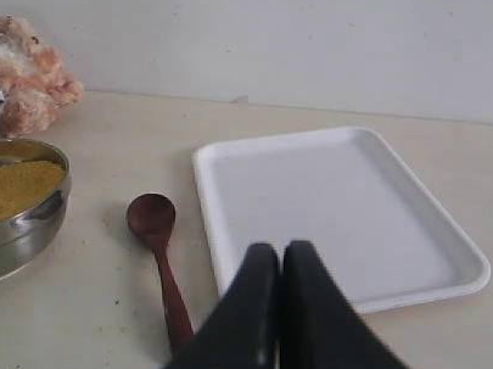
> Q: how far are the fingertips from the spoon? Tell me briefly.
About 39.8 centimeters straight-line.
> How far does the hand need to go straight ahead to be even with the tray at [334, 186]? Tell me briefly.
Around 40.6 centimeters to go.
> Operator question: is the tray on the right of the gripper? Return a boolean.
true
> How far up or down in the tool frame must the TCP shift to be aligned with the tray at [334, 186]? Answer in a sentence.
You'd move 18.0 centimeters down.
